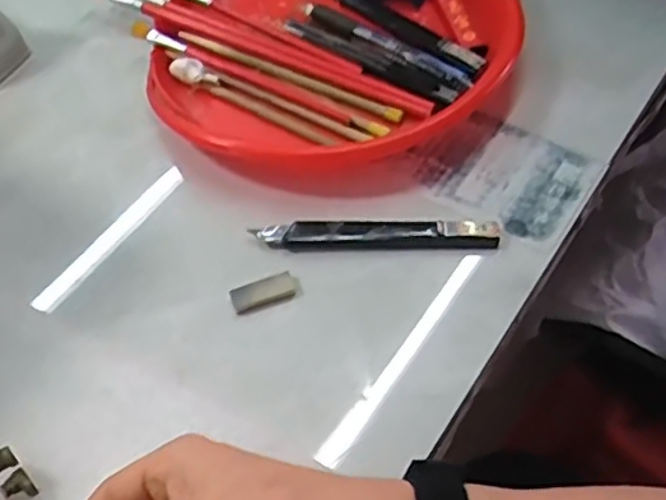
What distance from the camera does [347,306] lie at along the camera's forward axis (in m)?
0.40

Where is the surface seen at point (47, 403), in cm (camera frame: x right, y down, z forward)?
(-14.5, 7.8, 36.4)

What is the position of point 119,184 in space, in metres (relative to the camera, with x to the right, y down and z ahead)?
(-0.133, -0.040, 0.455)

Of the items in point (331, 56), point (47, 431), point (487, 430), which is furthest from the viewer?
point (487, 430)

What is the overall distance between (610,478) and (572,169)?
1.114 ft

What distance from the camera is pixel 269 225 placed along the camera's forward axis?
0.42 metres

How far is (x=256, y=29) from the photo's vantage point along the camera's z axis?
1.699 feet

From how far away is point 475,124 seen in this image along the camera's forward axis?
1.547 ft

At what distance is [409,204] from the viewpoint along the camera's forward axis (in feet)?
1.41

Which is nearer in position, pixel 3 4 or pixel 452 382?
pixel 452 382

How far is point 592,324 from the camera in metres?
0.58

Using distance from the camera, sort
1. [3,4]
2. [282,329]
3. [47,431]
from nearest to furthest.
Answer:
[47,431]
[282,329]
[3,4]

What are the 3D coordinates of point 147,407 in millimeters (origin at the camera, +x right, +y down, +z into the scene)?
(-93, 79, 359)

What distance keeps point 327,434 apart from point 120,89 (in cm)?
28.7

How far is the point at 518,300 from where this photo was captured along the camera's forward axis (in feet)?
1.30

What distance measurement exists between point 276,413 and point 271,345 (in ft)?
0.13

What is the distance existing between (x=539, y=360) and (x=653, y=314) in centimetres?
10.0

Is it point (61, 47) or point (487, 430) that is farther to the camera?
point (487, 430)

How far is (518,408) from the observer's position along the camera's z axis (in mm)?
671

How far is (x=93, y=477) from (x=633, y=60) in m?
0.42

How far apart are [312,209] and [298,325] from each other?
0.239 ft

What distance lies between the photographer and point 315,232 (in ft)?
1.36
